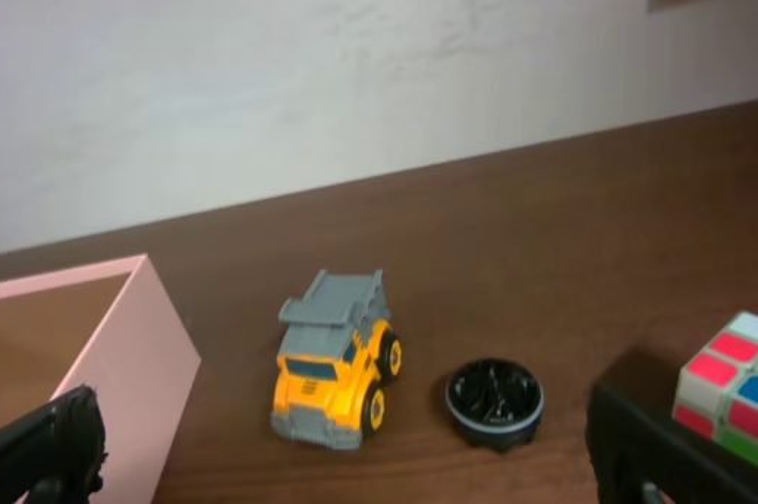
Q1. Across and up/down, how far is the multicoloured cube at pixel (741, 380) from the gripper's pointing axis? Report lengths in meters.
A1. Go 0.175m right and 0.068m down.

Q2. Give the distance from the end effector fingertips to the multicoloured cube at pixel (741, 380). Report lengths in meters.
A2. Distance is 0.207m.

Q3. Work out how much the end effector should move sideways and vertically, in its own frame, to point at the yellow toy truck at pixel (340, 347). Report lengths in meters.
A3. It's 0.004m right and 0.094m down.

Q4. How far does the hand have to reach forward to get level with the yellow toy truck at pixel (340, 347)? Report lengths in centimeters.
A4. That'd be 14.4cm.

